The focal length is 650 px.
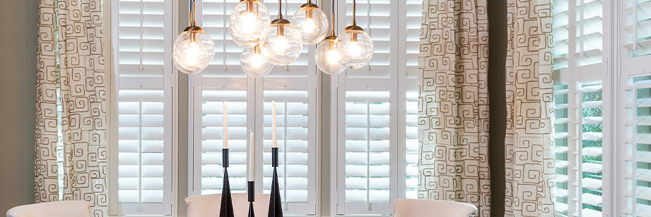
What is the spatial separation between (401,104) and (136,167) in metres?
1.55

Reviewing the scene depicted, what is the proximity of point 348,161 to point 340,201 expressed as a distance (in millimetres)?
241

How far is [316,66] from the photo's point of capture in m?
3.77

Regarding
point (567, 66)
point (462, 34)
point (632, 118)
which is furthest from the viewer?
point (462, 34)

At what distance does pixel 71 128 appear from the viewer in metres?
3.62

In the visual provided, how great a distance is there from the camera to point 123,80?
3.75 metres

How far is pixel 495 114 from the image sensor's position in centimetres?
371

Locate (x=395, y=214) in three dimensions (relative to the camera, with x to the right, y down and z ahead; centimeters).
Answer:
(33, 50, 305)

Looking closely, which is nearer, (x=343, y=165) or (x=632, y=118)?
(x=632, y=118)

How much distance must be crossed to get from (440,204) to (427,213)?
73mm

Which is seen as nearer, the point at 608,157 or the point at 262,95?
the point at 608,157

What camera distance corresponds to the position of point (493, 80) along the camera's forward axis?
3717 millimetres

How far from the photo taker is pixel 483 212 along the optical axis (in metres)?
3.56

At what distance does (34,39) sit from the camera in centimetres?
378

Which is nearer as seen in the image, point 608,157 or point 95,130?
point 608,157

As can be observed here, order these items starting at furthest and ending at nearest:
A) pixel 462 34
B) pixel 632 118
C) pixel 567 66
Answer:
1. pixel 462 34
2. pixel 567 66
3. pixel 632 118

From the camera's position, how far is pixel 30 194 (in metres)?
3.76

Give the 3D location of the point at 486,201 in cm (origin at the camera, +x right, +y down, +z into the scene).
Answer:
(90, 52, 356)

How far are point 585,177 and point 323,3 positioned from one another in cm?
179

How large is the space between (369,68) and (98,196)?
1653 millimetres

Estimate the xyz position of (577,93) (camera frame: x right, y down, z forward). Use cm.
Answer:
(116, -7, 291)

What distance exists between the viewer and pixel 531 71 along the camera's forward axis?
3.12 metres

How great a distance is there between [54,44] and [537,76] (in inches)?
102
